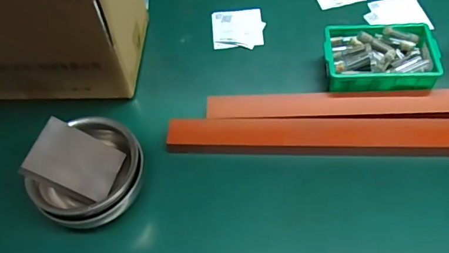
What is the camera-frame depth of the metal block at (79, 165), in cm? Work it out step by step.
Edge pixels: (34, 143), (113, 183)
Actual span across the line of sight ≈ 10.0 cm
Apparent span = √((113 − 34)² + (183 − 143)²) = 89 px
Focal length ≈ 430 px
Depth = focal length × actual span / apparent span = 430 × 10.0 / 89 = 48.3 cm
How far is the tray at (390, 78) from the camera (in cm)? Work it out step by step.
Edge pixels: (324, 58), (441, 55)
Actual span across the line of sight ≈ 16.2 cm
Apparent span = √((441 − 324)² + (58 − 55)²) = 117 px
Depth = focal length × actual span / apparent span = 430 × 16.2 / 117 = 59.5 cm
